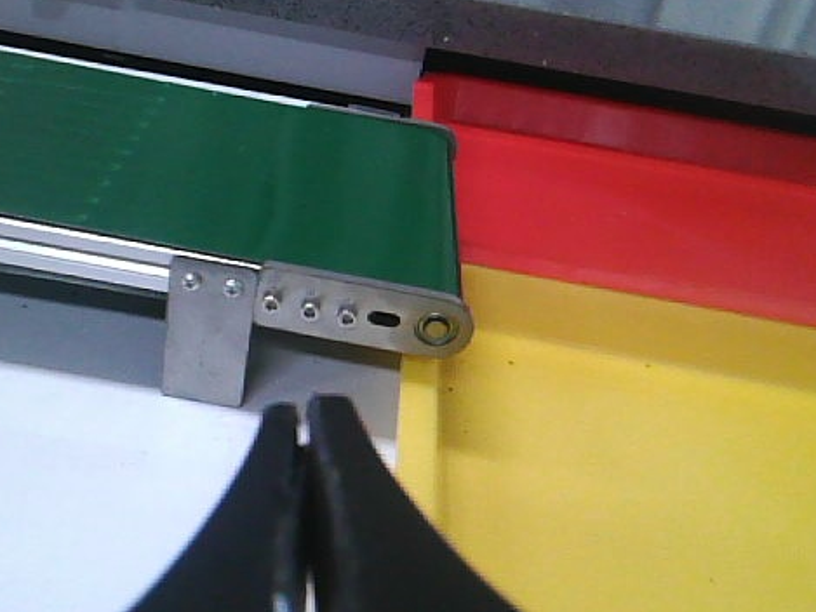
Robot, is the yellow tray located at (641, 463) under 20 cm from your finger tips? True or false?
False.
